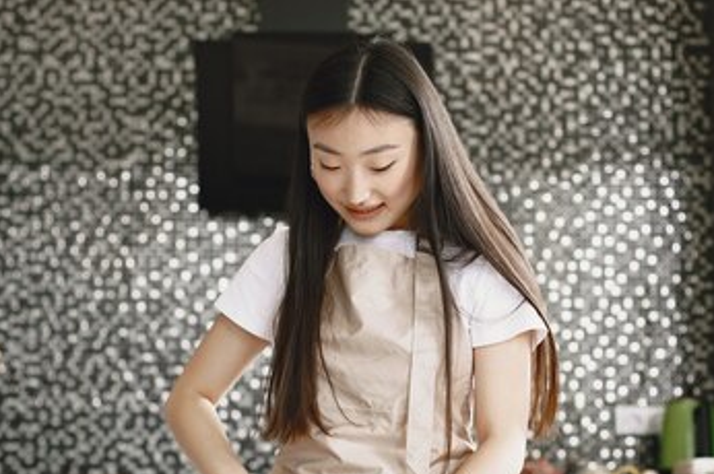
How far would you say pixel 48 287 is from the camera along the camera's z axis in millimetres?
4050

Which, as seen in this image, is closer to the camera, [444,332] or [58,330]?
[444,332]

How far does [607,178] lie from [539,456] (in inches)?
29.0

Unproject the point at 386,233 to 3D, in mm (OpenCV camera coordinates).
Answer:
(41, -4, 2157)

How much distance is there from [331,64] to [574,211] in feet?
6.94

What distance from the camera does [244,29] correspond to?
4.12m

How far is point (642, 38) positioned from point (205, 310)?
1328mm

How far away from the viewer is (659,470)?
394cm

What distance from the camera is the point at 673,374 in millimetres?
4032

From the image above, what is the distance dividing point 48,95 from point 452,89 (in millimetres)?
1031

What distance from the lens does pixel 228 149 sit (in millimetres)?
3918

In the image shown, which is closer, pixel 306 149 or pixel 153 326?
pixel 306 149

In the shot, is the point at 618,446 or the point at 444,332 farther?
the point at 618,446

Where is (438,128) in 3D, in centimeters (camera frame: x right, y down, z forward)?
(11, -14, 206)

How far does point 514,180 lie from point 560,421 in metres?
0.63

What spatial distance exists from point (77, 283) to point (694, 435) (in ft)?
5.19

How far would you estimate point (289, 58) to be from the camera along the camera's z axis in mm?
3860

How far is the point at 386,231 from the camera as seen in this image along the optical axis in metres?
2.16

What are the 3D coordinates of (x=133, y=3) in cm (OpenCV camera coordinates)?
(-57, -60, 415)

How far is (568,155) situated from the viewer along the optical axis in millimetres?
4108

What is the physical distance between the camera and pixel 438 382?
2079mm
